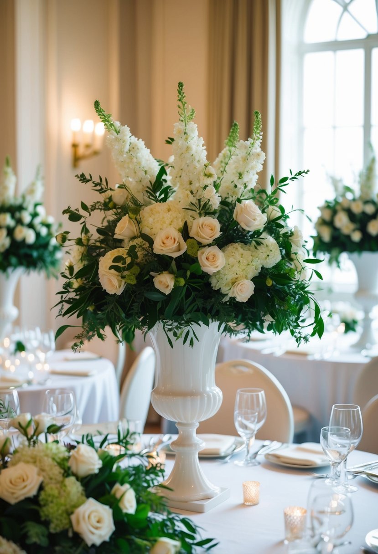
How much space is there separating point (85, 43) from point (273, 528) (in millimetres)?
5055

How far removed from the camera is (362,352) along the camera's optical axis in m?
4.06

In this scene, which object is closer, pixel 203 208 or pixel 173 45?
pixel 203 208

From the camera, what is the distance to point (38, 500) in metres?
1.07

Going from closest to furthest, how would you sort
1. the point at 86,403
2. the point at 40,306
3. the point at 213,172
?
the point at 213,172 → the point at 86,403 → the point at 40,306

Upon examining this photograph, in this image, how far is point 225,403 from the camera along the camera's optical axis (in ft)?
8.78

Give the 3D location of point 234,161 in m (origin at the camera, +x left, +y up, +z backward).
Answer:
(-0.11, 0.29, -1.57)

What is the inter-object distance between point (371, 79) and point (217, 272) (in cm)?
503

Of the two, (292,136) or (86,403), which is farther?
(292,136)

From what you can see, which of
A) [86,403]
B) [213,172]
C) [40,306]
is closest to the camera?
[213,172]

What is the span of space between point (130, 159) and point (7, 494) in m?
0.86

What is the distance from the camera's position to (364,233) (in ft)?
13.5

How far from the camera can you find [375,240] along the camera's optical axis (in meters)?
4.08

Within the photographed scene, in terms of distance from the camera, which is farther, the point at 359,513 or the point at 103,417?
the point at 103,417

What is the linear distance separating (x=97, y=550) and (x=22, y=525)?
0.44 feet

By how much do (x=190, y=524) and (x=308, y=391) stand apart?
8.96 ft

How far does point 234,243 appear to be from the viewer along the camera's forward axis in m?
1.56

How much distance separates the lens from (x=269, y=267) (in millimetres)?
1575

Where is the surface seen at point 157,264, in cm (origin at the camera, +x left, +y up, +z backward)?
(8, 3, -152)

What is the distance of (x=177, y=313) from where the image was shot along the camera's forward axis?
152cm

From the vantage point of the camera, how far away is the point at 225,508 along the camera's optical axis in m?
1.61

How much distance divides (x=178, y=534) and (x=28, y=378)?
2.35 m

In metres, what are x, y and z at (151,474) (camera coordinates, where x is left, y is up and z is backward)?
(0.07, -0.37, -1.18)
